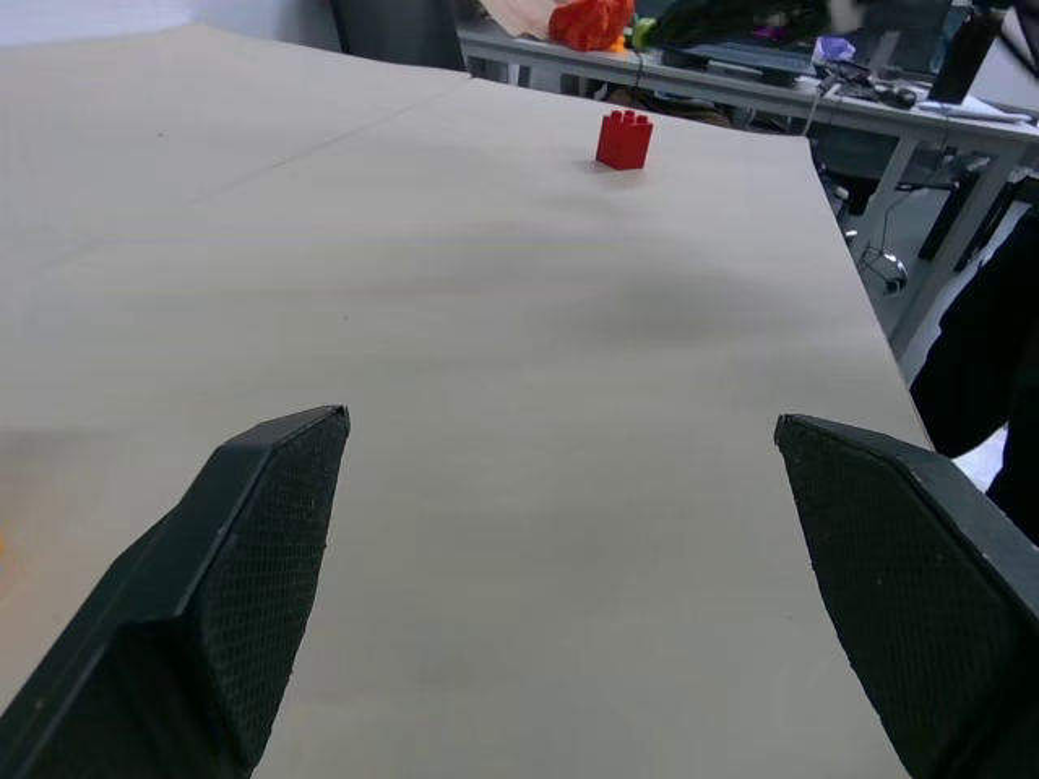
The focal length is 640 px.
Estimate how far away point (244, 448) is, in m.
0.075
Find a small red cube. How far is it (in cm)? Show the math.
Location: (625, 133)
Endpoints: (618, 169), (630, 110)
Size in the image = sqrt((630 - 618)**2 + (169 - 110)**2) = 60 px
Physical size ~ 4.7 cm
Distance from the camera = focal length * physical size / size in the image = 640 * 4.7 / 60 = 50.1 cm
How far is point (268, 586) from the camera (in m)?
0.071
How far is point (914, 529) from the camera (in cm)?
6.9
